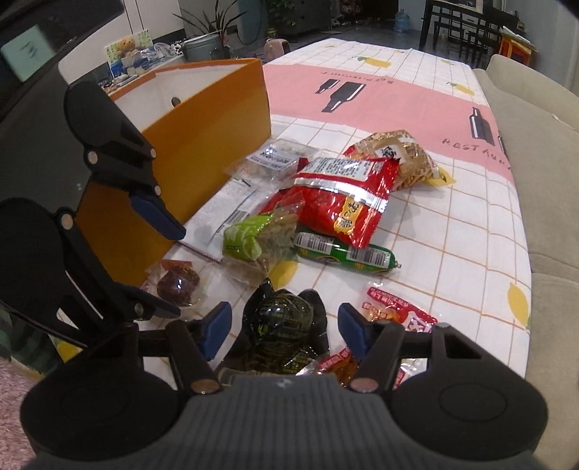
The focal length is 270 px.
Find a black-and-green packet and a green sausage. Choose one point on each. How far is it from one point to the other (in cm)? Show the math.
Black-and-green packet: pixel (282, 325), depth ≈ 16.5 cm
Green sausage: pixel (344, 253), depth ≈ 20.8 cm
Gap across the image ≈ 6.4 cm
Depth gap = 20.8 - 16.5 = 4.3 cm
Straight-line distance = sqrt(gap across the image^2 + depth gap^2) = sqrt(6.4^2 + 4.3^2) = 7.7 cm
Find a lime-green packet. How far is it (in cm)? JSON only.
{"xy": [246, 242], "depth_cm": 18.6}
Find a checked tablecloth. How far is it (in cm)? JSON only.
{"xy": [470, 231], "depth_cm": 22.9}
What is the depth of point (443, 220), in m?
0.242
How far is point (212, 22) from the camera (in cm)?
157.7
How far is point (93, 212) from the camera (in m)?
0.160
